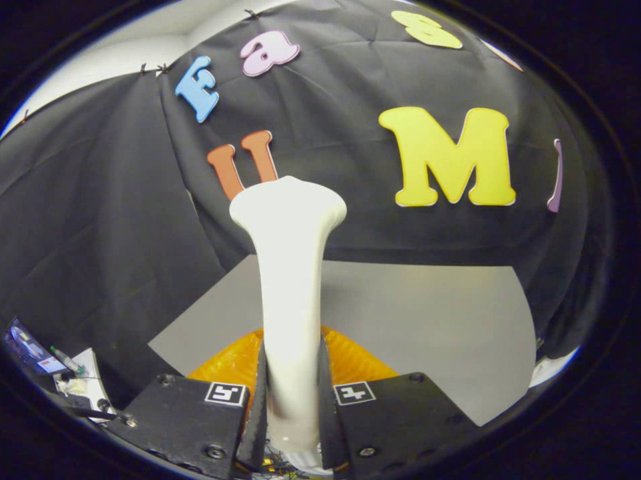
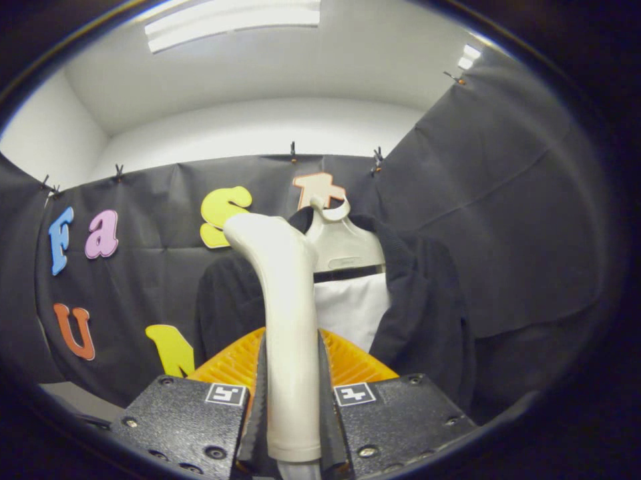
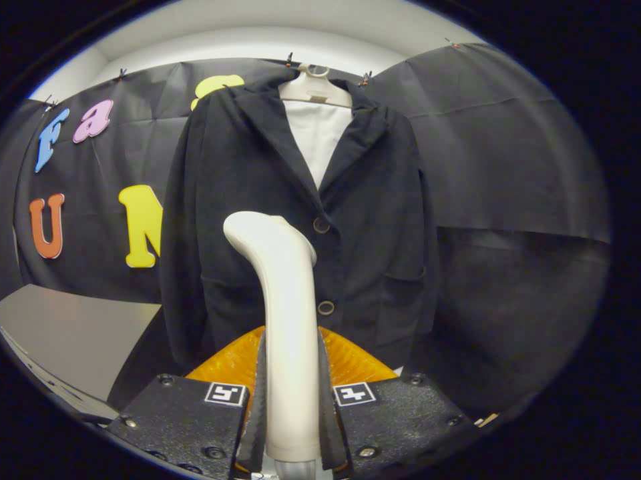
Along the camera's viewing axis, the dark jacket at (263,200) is 0.26 m out.
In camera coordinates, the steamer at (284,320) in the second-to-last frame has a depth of 0.11 m.
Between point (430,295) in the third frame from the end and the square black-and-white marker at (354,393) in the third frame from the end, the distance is 0.21 m.
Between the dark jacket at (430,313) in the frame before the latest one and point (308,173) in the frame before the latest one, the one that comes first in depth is the dark jacket at (430,313) in the frame before the latest one.
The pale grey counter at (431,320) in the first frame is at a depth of 0.19 m.
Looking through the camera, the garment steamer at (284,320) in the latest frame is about 0.11 m away.
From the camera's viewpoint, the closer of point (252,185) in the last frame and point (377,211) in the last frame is point (252,185) in the last frame.
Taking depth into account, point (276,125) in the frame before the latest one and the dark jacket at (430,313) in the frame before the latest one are 1.62 m apart.
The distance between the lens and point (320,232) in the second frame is 0.30 m.
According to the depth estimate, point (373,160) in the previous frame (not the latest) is 0.86 m from the camera.
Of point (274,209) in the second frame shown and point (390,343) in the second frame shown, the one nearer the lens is point (390,343) in the second frame shown.
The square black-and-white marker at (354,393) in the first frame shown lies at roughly 0.06 m from the camera.
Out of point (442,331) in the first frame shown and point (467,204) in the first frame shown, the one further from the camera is point (467,204) in the first frame shown.
